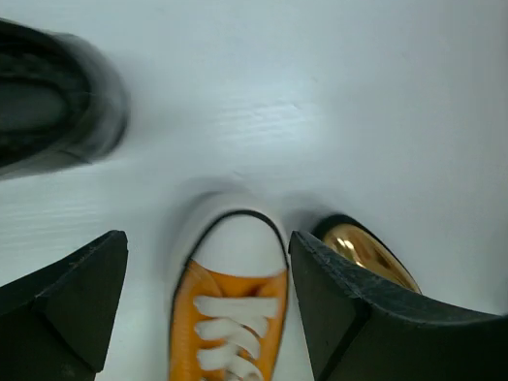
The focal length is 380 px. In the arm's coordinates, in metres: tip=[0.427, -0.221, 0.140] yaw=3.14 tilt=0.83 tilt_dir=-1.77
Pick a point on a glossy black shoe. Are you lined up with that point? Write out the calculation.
Glossy black shoe: pixel (10, 99)
Where the gripper would land if lowered straight down: (178, 206)
Offset right in the image ~ -0.095 m
Offset up in the image ~ 0.066 m
Image right, in the arm's axes = (cos(yaw), sin(yaw)) = (cos(3.14), sin(3.14)) = (-1.000, 0.002)
Image up, in the arm's axes = (-sin(yaw), cos(yaw)) = (-0.002, -1.000)
Move = offset right * image right + offset up * image up = -0.095 * (-1.000, 0.002) + 0.066 * (-0.002, -1.000) = (0.095, -0.066) m
New position = tip + move = (0.427, -0.221) + (0.095, -0.066) = (0.522, -0.287) m
Length of the move = sqrt(0.095**2 + (-0.066)**2) = 0.116 m
Lined up (within 0.02 m)? 0.116 >= 0.02, so no
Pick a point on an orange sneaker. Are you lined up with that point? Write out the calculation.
Orange sneaker: pixel (230, 280)
Where the gripper would land if lowered straight down: (178, 206)
Offset right in the image ~ 0.027 m
Offset up in the image ~ -0.043 m
Image right, in the arm's axes = (cos(yaw), sin(yaw)) = (cos(3.14), sin(3.14)) = (-1.000, 0.002)
Image up, in the arm's axes = (-sin(yaw), cos(yaw)) = (-0.002, -1.000)
Move = offset right * image right + offset up * image up = 0.027 * (-1.000, 0.002) + (-0.043) * (-0.002, -1.000) = (-0.027, 0.043) m
New position = tip + move = (0.427, -0.221) + (-0.027, 0.043) = (0.400, -0.178) m
Length of the move = sqrt((-0.027)**2 + 0.043**2) = 0.051 m
Lined up (within 0.02 m)? 0.051 >= 0.02, so no
